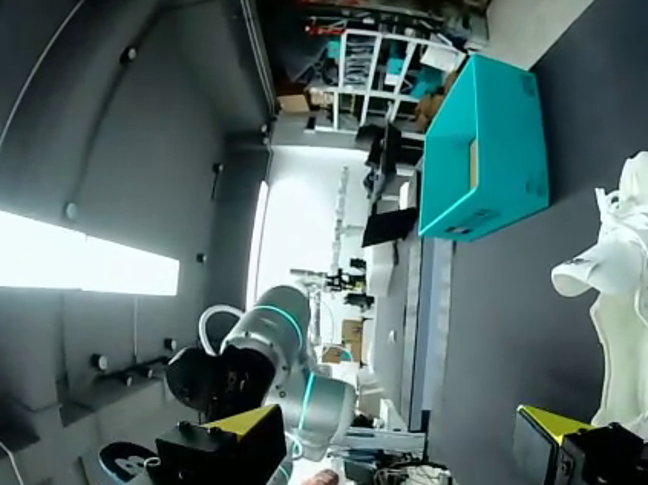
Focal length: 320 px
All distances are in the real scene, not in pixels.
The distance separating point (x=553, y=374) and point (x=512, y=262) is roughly 25.2 centimeters.
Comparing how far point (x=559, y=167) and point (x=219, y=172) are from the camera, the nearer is point (x=559, y=167).
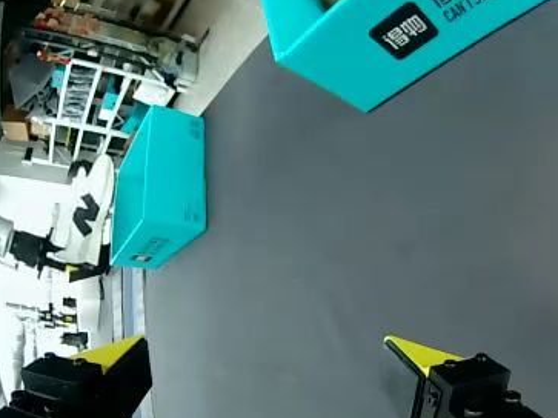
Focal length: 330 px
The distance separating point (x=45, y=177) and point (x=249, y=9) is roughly 385.8 centimeters.
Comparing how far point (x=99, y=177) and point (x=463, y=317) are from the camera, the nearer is point (x=463, y=317).
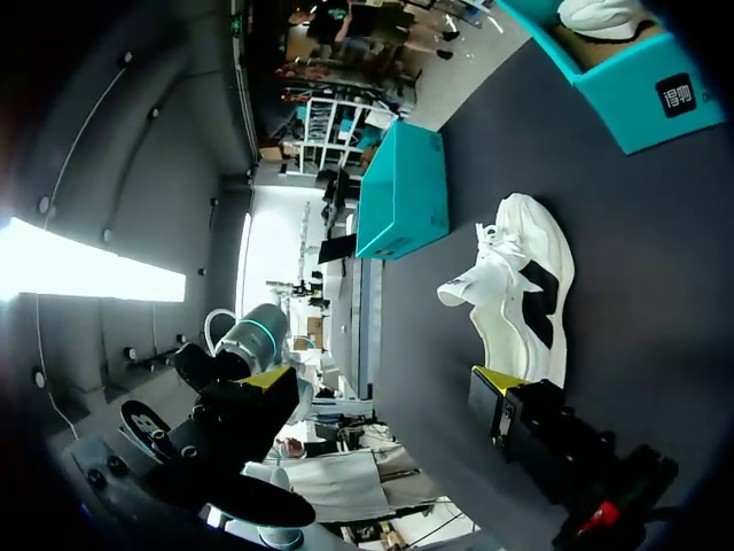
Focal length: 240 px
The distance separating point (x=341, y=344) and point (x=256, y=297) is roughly 304.6 centimeters.
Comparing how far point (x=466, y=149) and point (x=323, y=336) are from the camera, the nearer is point (x=466, y=149).
